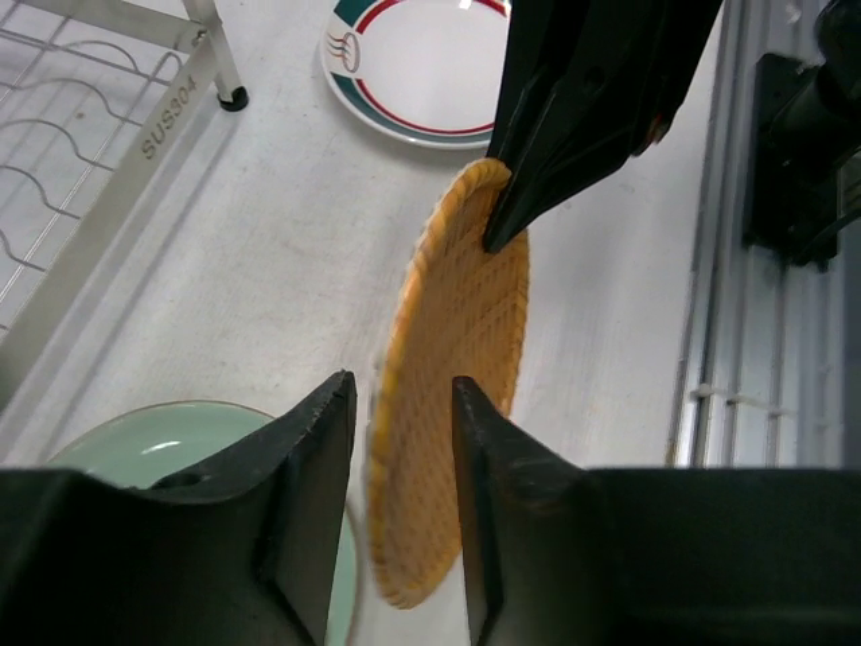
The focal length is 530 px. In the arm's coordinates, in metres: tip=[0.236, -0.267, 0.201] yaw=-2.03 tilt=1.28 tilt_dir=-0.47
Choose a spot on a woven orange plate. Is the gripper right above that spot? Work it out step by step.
Woven orange plate: at (462, 308)
Spot straight below the gripper: (401, 387)
Offset right in the image ≈ 0.026 m
Offset up in the image ≈ 0.052 m
Image right, in the arm's axes = (cos(yaw), sin(yaw)) = (cos(-2.03), sin(-2.03)) = (-0.443, -0.896)
Image up, in the arm's axes = (-sin(yaw), cos(yaw)) = (0.896, -0.443)
Move = offset right × image right + offset up × image up = 0.026 × (-0.443, -0.896) + 0.052 × (0.896, -0.443) = (0.035, -0.046) m
New position = tip + move = (0.236, -0.267) + (0.035, -0.046) = (0.271, -0.313) m
Distance to move = √(0.035² + (-0.046)²) = 0.058 m
Lined up (within 0.02 m)? 0.058 ≥ 0.02, so no
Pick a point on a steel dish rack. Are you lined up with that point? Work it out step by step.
Steel dish rack: at (105, 80)
Spot straight below the gripper: (401, 387)
Offset right in the image ≈ -0.241 m
Offset up in the image ≈ 0.300 m
Image right, in the arm's axes = (cos(yaw), sin(yaw)) = (cos(-2.03), sin(-2.03)) = (-0.443, -0.896)
Image up, in the arm's axes = (-sin(yaw), cos(yaw)) = (0.896, -0.443)
Move = offset right × image right + offset up × image up = -0.241 × (-0.443, -0.896) + 0.300 × (0.896, -0.443) = (0.376, 0.083) m
New position = tip + move = (0.236, -0.267) + (0.376, 0.083) = (0.612, -0.184) m
Distance to move = √(0.376² + 0.083²) = 0.385 m
Lined up (within 0.02 m)? 0.385 ≥ 0.02, so no
